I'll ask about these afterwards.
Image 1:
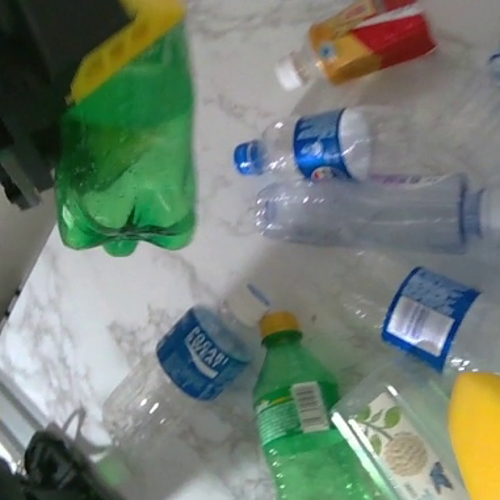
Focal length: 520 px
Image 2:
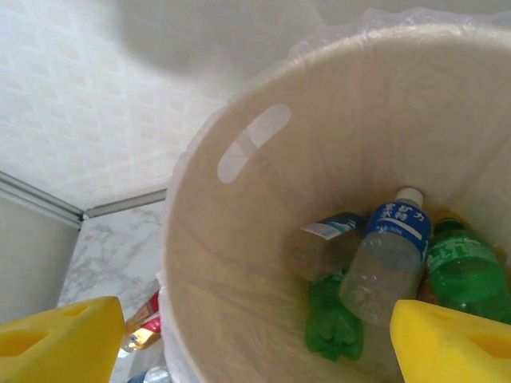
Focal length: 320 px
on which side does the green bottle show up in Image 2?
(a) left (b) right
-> (b)
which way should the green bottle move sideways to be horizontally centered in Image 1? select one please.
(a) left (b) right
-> (b)
